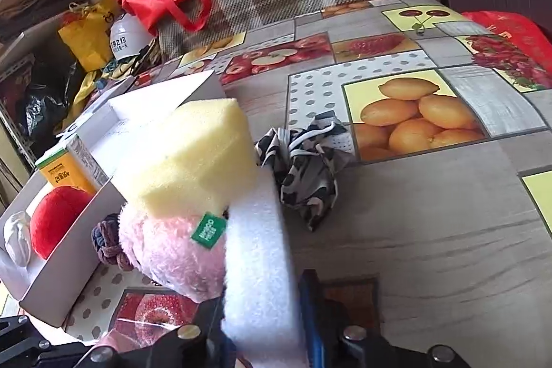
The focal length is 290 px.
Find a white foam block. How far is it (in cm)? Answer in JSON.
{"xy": [259, 260], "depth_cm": 9.5}
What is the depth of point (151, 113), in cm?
38.4
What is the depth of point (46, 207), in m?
0.18
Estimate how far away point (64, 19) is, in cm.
67.4
